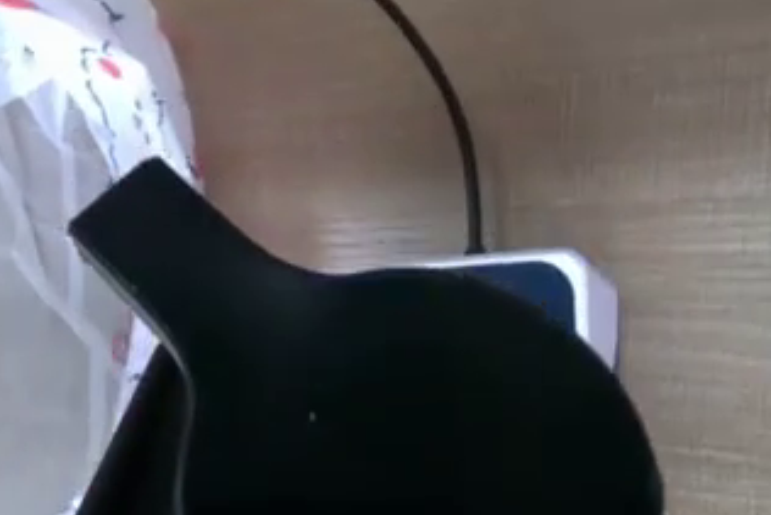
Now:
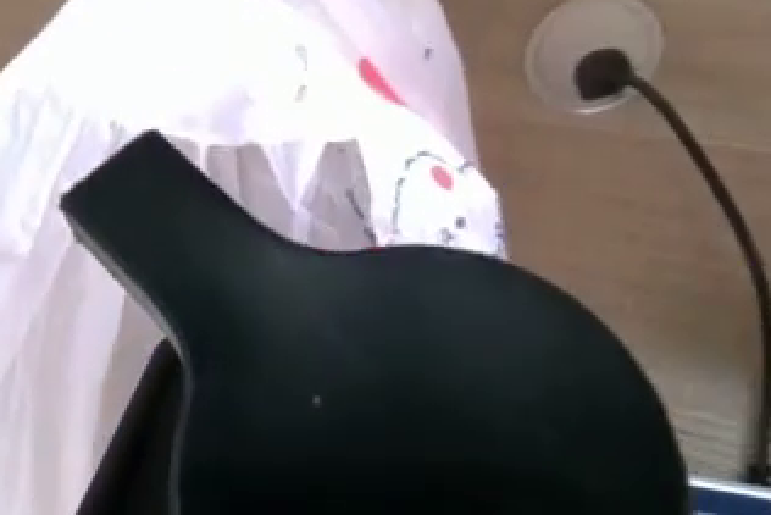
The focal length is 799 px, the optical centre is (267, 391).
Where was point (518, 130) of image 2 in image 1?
[228, 10]
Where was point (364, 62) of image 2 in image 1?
out of view
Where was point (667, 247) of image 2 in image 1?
[366, 73]
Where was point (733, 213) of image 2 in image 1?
[412, 21]
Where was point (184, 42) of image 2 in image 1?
out of view
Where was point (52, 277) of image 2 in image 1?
out of view
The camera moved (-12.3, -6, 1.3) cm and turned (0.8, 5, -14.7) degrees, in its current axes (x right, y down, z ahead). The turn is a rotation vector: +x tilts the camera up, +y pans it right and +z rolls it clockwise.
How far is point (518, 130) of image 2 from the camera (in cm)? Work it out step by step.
In image 1: (228, 10)
Lens distortion: small
Corrected for the turn = (228, 10) rotated by (-0.8, -5, 14.7) degrees = (255, 16)
Parallax in x = 255 − 518 = -263 px
Pixels from centre = 255 − 267 = -12 px
Depth = (focal length × move right − pixels from centre × move ahead) ÷ parallax = (799 × (-12.3) − (-12) × 1.3) ÷ (-263) = (-9827.7 − (-15.6)) ÷ (-263) = -9812.1 ÷ (-263) = 37.3 cm
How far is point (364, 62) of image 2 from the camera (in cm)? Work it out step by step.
In image 1: out of view, so can't triangulate
Depth ≈ 28.8 cm
